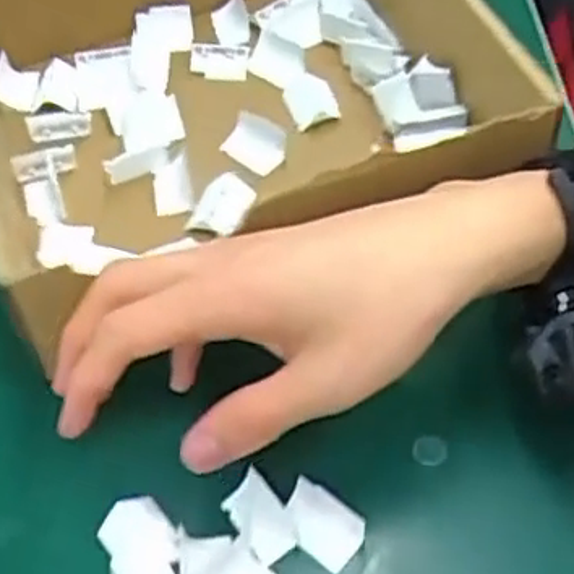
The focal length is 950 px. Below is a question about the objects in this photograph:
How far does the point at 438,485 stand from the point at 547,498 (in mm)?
41

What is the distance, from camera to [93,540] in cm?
37.5

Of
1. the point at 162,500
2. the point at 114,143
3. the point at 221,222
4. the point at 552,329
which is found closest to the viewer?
the point at 552,329

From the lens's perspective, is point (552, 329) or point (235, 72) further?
point (235, 72)

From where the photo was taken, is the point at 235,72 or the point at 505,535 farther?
the point at 235,72

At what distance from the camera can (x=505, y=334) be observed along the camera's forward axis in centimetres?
39.8

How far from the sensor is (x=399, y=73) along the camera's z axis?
497 mm

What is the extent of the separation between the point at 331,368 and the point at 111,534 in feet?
0.375

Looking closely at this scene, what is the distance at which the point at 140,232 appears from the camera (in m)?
0.469

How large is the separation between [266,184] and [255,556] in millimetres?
193

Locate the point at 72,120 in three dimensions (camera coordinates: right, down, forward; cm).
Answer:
(-11.6, -9.0, 51.0)

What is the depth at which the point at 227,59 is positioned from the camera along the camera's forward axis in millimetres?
529

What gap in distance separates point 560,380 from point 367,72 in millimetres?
224

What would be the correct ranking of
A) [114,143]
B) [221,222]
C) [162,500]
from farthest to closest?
[114,143] → [221,222] → [162,500]

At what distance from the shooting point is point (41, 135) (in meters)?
0.507

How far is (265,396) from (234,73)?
24.7 centimetres

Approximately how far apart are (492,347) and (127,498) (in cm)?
16.3

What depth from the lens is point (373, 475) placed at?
15.13 inches

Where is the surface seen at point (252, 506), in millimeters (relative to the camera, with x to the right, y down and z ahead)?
(-14, 86, 372)

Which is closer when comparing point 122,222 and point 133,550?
point 133,550

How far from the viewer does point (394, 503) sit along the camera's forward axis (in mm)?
377

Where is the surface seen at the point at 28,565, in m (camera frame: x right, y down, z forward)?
(-0.102, 0.110, 0.368)

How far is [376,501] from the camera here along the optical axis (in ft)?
1.233
